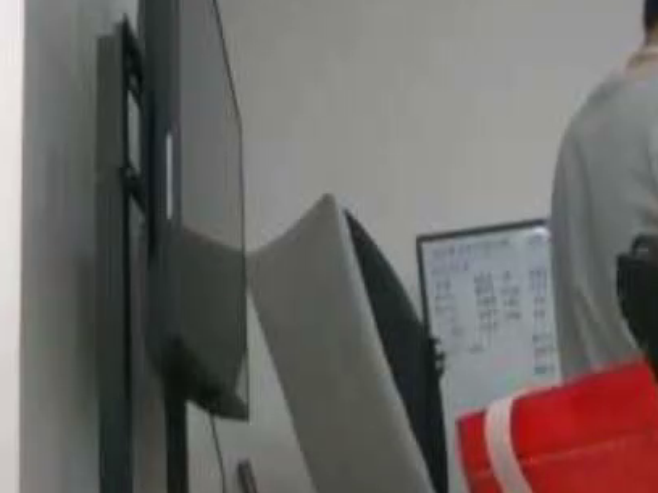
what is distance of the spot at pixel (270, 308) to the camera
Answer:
Somewhere near 2.17 m.
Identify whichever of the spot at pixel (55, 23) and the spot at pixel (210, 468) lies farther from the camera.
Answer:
The farther one is the spot at pixel (210, 468).
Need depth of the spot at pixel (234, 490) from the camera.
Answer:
Depth: 3.03 m.
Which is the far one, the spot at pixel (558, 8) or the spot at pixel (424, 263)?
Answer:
the spot at pixel (558, 8)
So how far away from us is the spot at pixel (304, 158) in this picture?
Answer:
Approximately 3.46 m.
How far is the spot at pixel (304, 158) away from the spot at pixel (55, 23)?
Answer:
I get 2.27 m.
